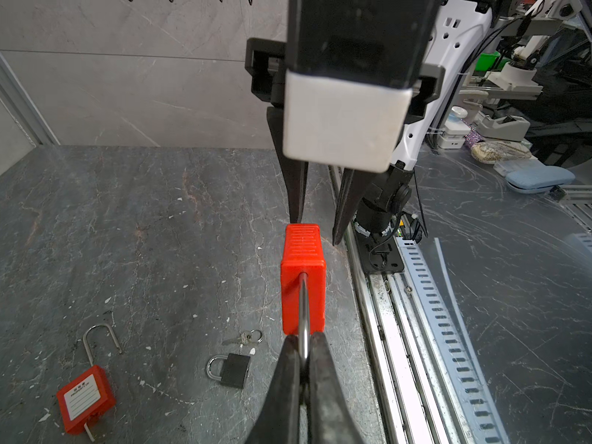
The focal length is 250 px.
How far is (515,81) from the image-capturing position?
0.93 metres

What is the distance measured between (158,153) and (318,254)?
634 millimetres

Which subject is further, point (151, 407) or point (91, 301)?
point (91, 301)

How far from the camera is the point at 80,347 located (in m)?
0.34

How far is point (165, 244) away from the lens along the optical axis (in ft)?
1.46

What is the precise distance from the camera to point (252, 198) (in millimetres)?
527

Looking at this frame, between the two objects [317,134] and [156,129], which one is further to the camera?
[156,129]

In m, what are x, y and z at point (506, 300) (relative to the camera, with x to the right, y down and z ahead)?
(0.335, 0.117, 0.388)

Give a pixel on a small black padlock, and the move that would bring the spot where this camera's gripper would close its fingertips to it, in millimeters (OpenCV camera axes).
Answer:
[234,369], offset (-77, 120, 217)

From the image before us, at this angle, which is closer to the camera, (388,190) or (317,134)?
(317,134)

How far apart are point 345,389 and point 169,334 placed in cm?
24.0

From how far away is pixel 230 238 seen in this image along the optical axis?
0.46 m

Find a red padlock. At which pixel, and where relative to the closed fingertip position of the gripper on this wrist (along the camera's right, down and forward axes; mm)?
(302,284), offset (0, -22, 10)

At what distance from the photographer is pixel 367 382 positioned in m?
0.32

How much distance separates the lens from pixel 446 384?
315mm

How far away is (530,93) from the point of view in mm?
930

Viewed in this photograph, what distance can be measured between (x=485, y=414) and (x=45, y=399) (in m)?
0.51

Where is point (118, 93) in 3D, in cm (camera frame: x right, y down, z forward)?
(-42.8, -29.3, 60.6)

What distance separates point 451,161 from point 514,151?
0.532 feet
